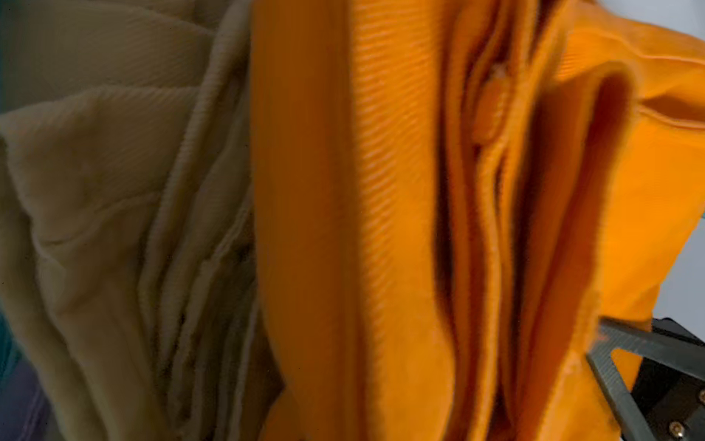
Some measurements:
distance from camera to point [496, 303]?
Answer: Around 4 inches.
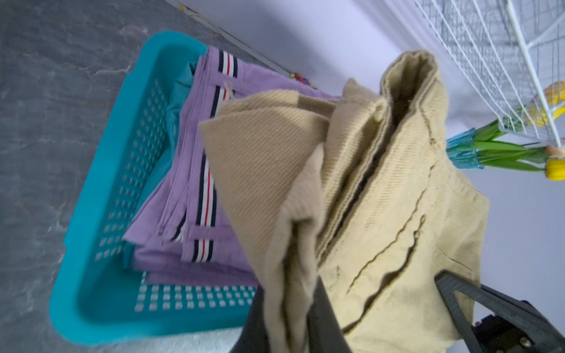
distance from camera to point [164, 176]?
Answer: Around 8 inches.
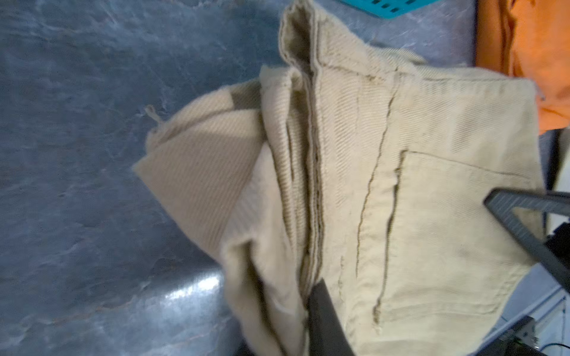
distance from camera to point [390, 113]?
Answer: Around 5 inches.
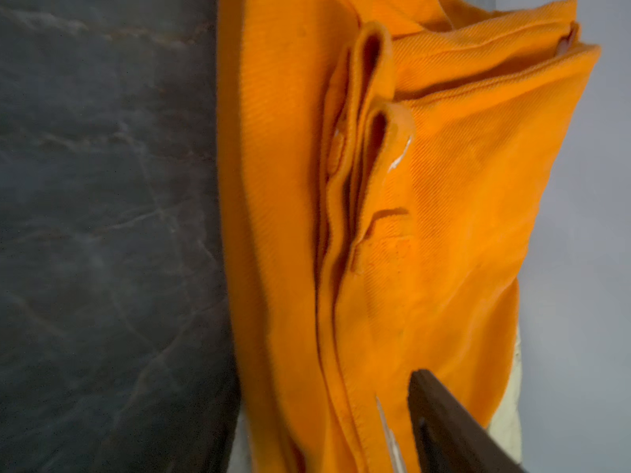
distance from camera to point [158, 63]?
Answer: Around 3 inches.
